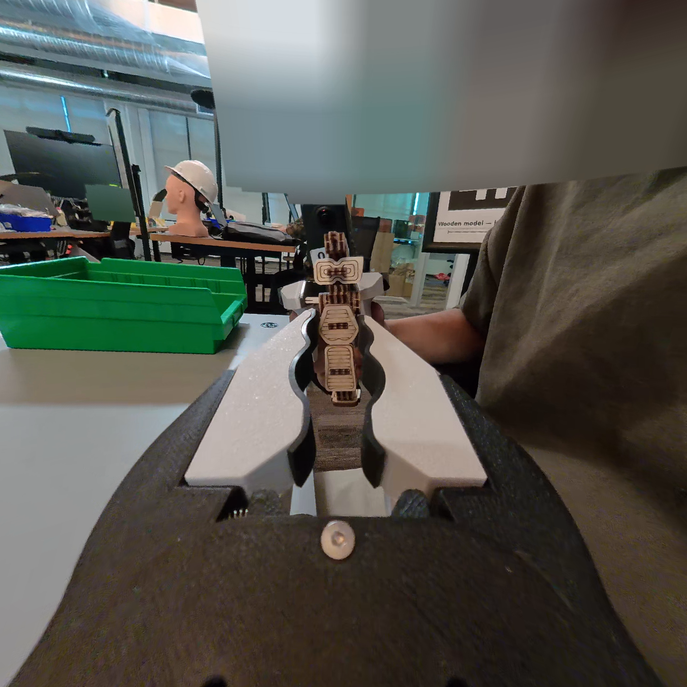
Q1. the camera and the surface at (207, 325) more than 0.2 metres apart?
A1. yep

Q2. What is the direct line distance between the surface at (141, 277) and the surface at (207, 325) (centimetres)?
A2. around 25.7 centimetres

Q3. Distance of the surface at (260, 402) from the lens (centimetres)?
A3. around 8.3 centimetres

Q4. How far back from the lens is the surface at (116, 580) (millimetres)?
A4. around 48 millimetres

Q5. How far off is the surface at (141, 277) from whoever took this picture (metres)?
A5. around 0.550 metres

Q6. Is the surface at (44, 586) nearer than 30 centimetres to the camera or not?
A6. yep

